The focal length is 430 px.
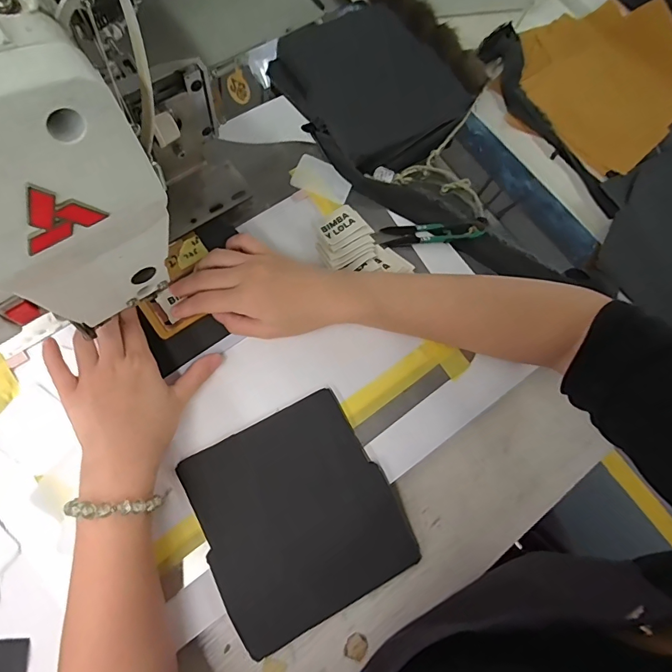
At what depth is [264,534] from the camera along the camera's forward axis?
355mm

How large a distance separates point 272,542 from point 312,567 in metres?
0.04

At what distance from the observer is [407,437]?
387 millimetres

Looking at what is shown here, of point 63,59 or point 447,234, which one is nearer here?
point 63,59

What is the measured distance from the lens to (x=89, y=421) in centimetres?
30.4

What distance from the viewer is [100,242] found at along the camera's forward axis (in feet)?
0.70

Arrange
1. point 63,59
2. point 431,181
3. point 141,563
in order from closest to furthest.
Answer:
point 63,59 → point 141,563 → point 431,181

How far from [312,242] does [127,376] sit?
20.8cm

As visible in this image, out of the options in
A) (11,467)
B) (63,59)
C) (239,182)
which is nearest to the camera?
(63,59)

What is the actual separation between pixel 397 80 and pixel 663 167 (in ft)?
1.21

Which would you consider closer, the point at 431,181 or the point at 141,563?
the point at 141,563

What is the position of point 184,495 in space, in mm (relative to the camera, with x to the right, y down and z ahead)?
(-125, 130, 342)

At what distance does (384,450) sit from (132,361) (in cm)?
22.3

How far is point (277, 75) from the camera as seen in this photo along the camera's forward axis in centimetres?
45.1

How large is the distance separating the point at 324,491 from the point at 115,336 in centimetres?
21.8

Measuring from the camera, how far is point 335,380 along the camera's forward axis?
1.260ft

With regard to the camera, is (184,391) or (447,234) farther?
(447,234)

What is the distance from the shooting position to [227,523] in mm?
348

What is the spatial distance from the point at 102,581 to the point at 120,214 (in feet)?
0.77

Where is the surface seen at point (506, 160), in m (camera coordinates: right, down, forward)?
(0.189, -0.196, 0.487)

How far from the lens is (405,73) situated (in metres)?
0.39

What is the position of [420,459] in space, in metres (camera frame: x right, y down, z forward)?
(0.074, 0.110, 0.385)

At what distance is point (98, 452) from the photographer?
0.29 m
